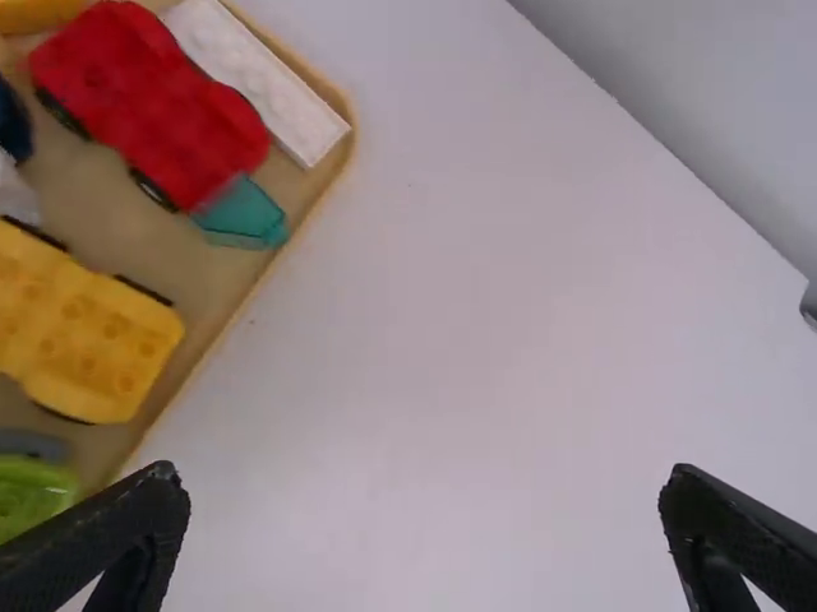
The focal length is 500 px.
**Fingertips to the wooden tray at (119, 217): how far? I need it in m. Reply in plain English.**
About 0.217 m straight-line.

